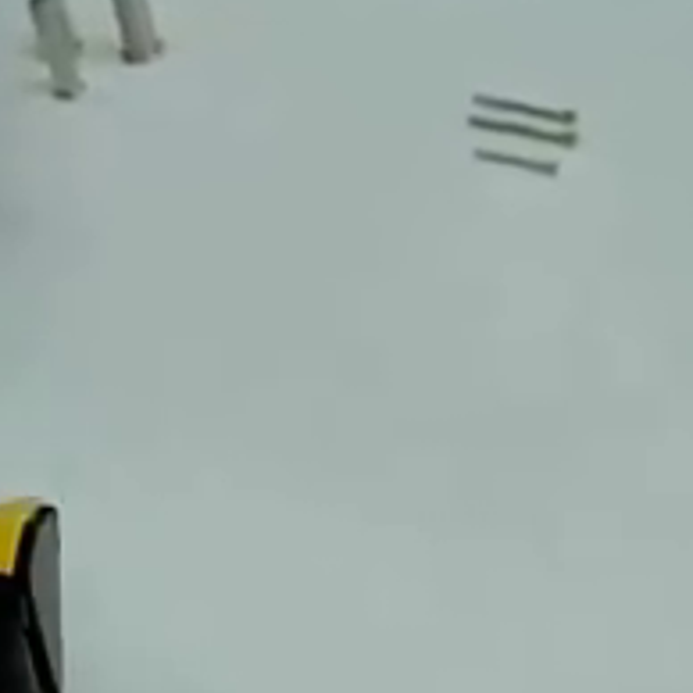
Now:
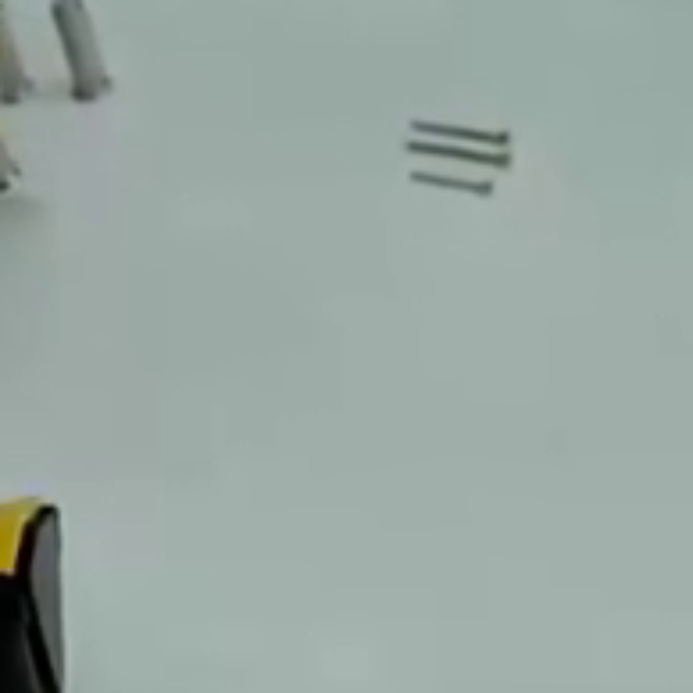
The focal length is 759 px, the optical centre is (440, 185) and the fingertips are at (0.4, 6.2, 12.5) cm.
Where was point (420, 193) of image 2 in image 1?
[479, 171]
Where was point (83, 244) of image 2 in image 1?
[127, 210]
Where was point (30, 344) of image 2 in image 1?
[67, 312]
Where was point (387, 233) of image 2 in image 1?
[440, 212]
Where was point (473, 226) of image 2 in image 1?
[529, 208]
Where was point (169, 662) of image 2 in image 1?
[185, 645]
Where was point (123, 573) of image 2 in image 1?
[145, 551]
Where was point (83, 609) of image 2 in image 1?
[101, 587]
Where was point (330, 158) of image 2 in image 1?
[385, 132]
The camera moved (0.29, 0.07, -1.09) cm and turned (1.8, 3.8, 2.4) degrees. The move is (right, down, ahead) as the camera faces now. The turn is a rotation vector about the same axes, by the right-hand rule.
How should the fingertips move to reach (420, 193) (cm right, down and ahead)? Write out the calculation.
In image 1: (479, 171)
Lens distortion: small
With the camera's turn undone = (479, 171) rotated by (-1.8, -3.8, -2.4) degrees = (429, 194)
Parallax in x = 429 − 420 = 9 px, too small to triangulate
Depth by eye ≈ 34.6 cm
Right of the camera = (x − centre x) × depth ÷ focal length = (420 − 440) × 34.6 ÷ 759 = -0.9 cm
Down from the camera = (y − centre y) × depth ÷ focal length = (193 − 185) × 34.6 ÷ 759 = 0.4 cm
Offset = (right, down, depth) − fingertips = (-0.9, 0.4, 34.6) − (0.4, 6.2, 12.5) = (-1.3, -5.8, 22.1) cm
Would closing now pinch that exact spot? no
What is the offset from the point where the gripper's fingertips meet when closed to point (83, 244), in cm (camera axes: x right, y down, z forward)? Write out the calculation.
In image 1: (127, 210)
Lens distortion: too large to triangulate
Depth by eye ≈ 32.8 cm
Right of the camera ≈ -16.8 cm
Down from the camera ≈ 2.8 cm
Offset = (right, down, depth) − fingertips = (-16.8, 2.8, 32.8) − (0.4, 6.2, 12.5) = (-17.2, -3.4, 20.3) cm
Would closing now pinch that exact spot? no
